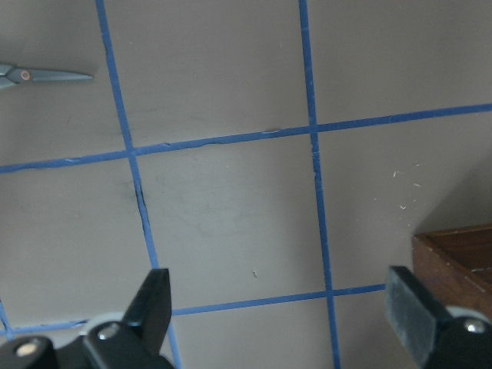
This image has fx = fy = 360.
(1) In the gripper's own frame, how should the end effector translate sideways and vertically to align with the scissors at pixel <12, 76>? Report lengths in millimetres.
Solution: Left: 311 mm, then up: 109 mm.
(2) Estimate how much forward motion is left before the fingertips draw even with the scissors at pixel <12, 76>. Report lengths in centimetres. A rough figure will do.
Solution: 30 cm.
